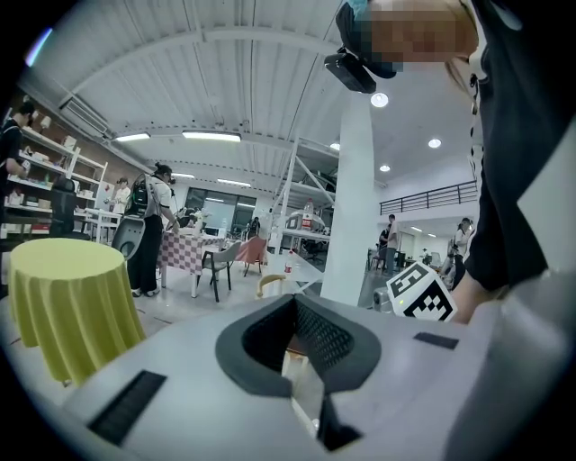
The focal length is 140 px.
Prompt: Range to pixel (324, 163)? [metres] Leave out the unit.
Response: 1.49

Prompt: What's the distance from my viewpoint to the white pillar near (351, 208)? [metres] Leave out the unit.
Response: 1.03

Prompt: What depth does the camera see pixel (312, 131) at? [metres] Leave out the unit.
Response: 2.16

